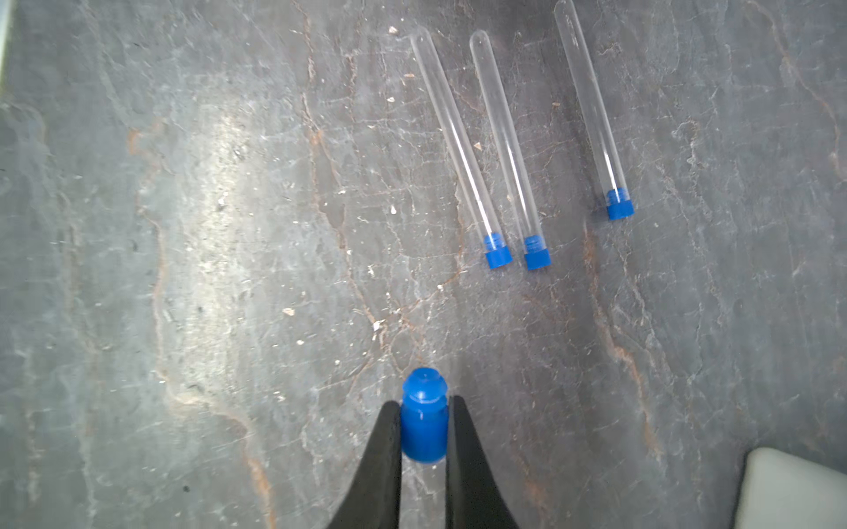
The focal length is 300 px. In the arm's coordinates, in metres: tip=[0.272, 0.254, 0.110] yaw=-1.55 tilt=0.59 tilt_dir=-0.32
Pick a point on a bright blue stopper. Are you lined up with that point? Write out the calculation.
Bright blue stopper: at (424, 419)
Where the gripper would land: (418, 425)
Gap right in the image: about 0.000 m
Gap up in the image: about 0.004 m
Image right, in the arm's axes = (cos(yaw), sin(yaw)) = (cos(-1.55), sin(-1.55)) = (0.021, -1.000)
Image up, in the arm's axes = (-sin(yaw), cos(yaw)) = (1.000, 0.021)
Move = gap right * image right + gap up * image up = 0.000 * (0.021, -1.000) + 0.004 * (1.000, 0.021) = (0.004, 0.000) m
Goal = tip + move = (0.272, 0.254) + (0.004, 0.000) = (0.276, 0.254) m
Length of the move = sqrt(0.004^2 + 0.000^2) = 0.004 m
Lined up (within 0.02 m)? 0.004 < 0.02, so yes
